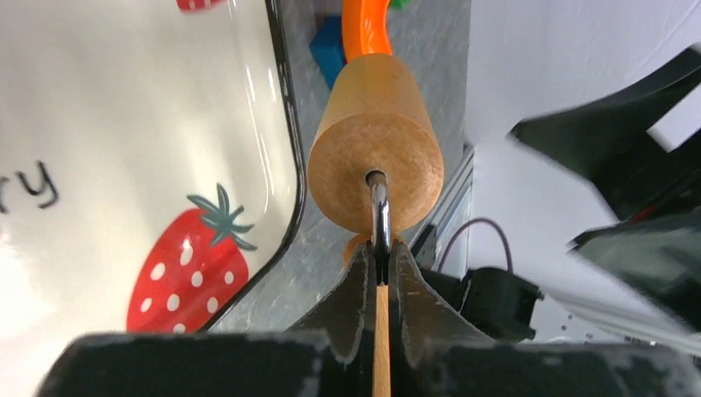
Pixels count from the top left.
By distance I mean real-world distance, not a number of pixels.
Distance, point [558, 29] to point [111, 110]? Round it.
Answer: 0.57 m
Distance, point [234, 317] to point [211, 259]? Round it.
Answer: 0.05 m
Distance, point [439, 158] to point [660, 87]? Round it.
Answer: 0.19 m
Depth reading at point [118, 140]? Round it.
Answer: 0.18 m
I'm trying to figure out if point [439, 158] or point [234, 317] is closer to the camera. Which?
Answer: point [439, 158]
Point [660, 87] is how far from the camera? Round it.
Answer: 0.24 m
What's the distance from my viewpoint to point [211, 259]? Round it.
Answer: 0.24 m
